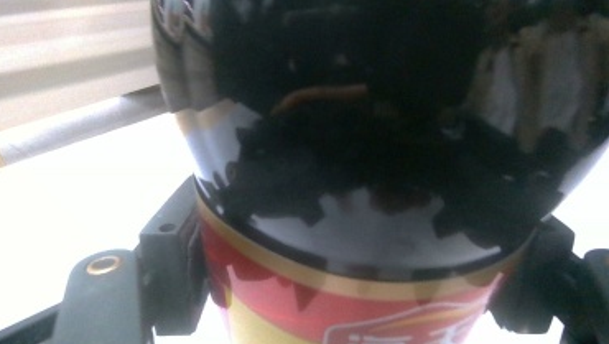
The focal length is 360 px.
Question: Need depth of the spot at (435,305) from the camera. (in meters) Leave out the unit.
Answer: 0.061

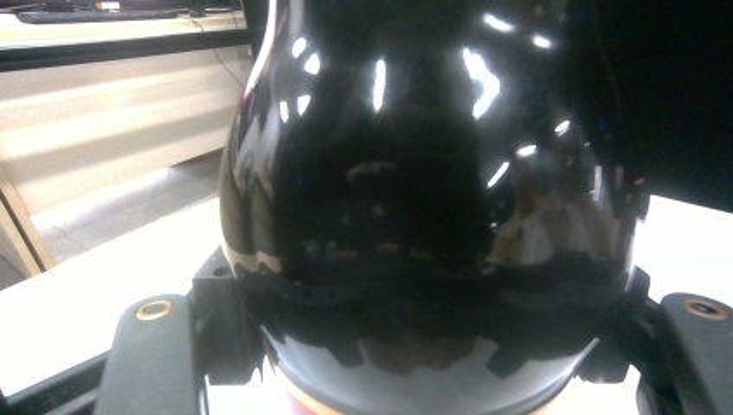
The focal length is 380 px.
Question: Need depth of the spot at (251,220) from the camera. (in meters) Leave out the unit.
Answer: 0.062

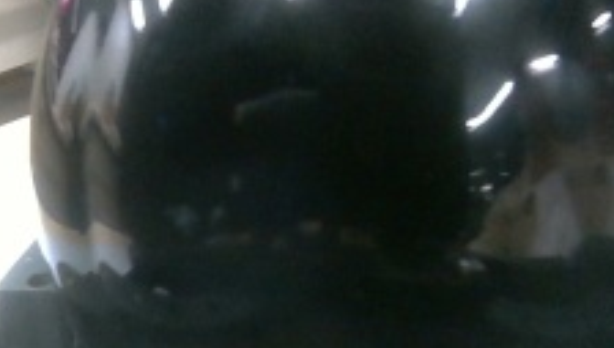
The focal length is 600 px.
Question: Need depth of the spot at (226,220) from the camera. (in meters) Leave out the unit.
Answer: 0.056

